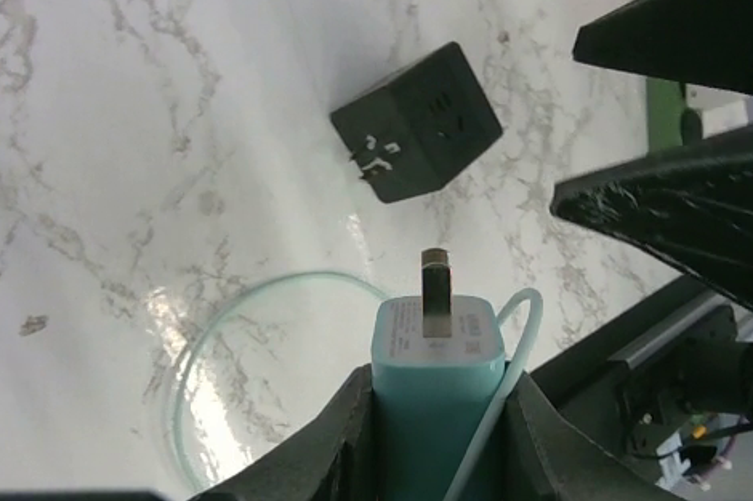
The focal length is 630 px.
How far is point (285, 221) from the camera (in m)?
0.33
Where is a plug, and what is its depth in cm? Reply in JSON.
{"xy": [438, 348], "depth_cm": 12.3}
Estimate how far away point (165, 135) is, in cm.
29.2
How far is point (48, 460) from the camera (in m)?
0.26
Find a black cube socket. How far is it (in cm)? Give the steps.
Location: (425, 122)
Endpoints: (358, 165), (483, 94)
Apparent size = sqrt((483 - 358)^2 + (165 - 94)^2) = 144 px
True size: about 7.9 cm
Depth = focal length * true size / apparent size = 630 * 7.9 / 144 = 34.6 cm
